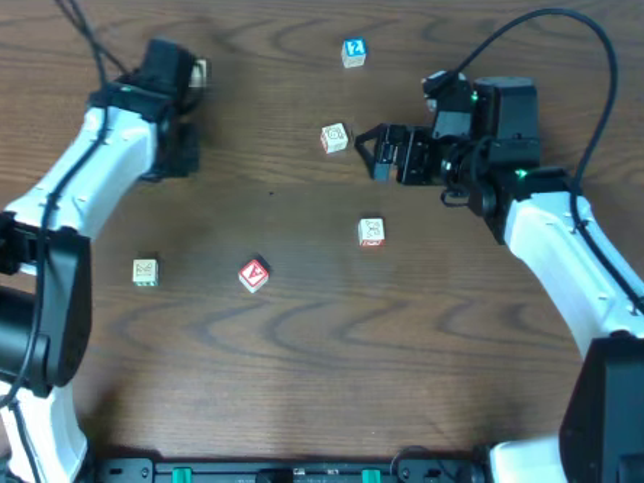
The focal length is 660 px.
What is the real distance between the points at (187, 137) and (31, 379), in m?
0.405
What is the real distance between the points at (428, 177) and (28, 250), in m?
0.456
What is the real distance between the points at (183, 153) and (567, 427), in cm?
52.7
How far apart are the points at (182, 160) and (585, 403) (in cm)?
53.2
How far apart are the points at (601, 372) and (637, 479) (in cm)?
7.8
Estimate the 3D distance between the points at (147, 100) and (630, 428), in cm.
48.4
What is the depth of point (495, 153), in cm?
64.9
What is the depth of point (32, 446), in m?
0.604
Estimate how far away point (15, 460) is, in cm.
64.1
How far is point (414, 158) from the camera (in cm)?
74.9
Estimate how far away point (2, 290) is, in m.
0.518
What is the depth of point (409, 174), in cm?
75.3
